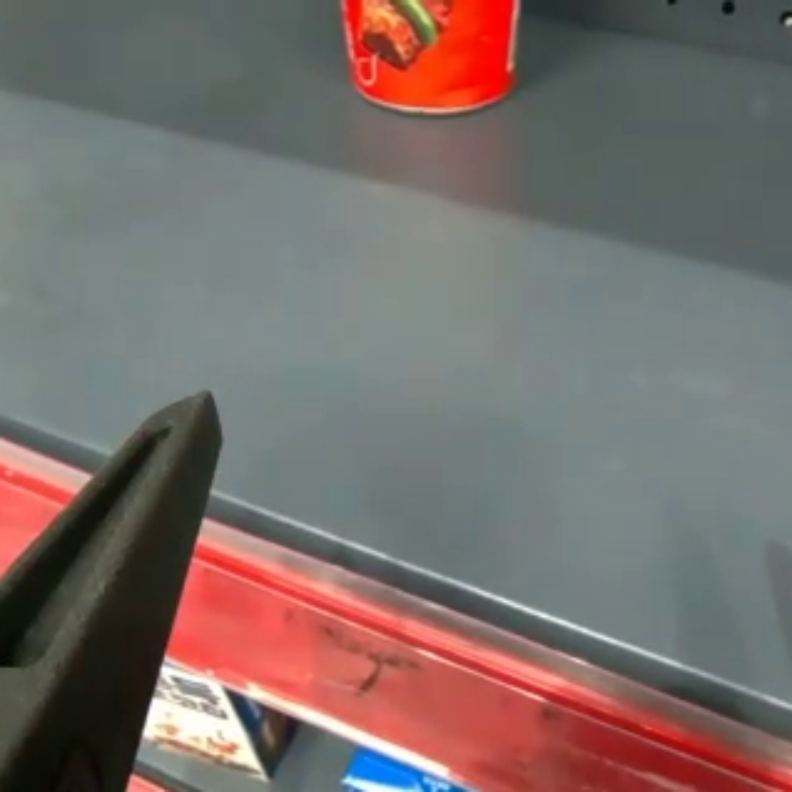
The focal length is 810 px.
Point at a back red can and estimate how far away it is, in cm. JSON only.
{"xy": [429, 46], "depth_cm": 32.6}
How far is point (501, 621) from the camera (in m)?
0.19
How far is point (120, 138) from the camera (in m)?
0.33
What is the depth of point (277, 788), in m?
0.57
